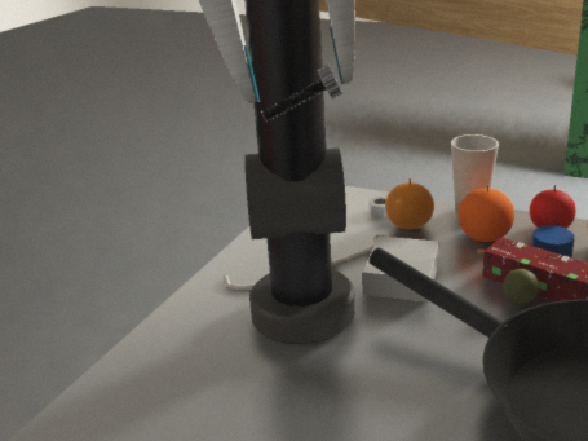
(1) Say how far the cylinder near 553,239 is from the ball near 521,286. [cm] Answer in a sentence.
Solution: A straight line from the cylinder near 553,239 to the ball near 521,286 would be 13.2cm long.
(2) please estimate depth for the bolt near 299,98
[cm] Answer in a sentence.
Solution: Along the camera's viewing axis, the bolt near 299,98 is 43.6cm out.
(3) Distance, the point at 531,299 to the point at 410,263? [cm] Answer in a sentence.
Solution: A string stretched from the point at 531,299 to the point at 410,263 would measure 14.7cm.
(4) Please tell me the depth of the box near 565,274 as seen from the camera. [cm] Answer in a sentence.
Solution: The box near 565,274 lies at roughly 81.4cm from the camera.
